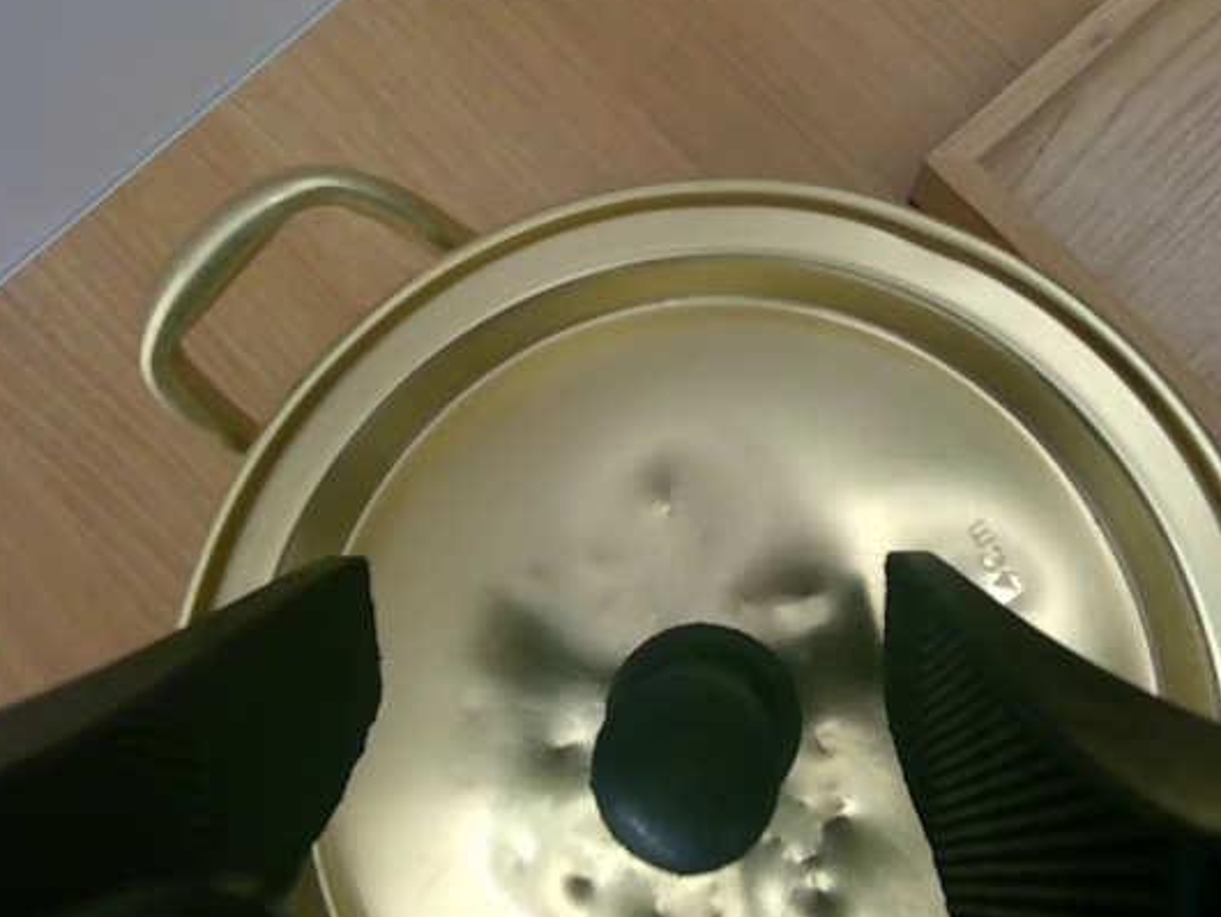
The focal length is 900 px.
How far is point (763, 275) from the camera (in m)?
0.14
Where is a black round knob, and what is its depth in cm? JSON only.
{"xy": [696, 747], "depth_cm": 10.6}
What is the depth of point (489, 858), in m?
0.13
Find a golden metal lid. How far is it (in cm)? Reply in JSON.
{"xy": [731, 427], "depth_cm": 14.2}
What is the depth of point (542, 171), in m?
0.23
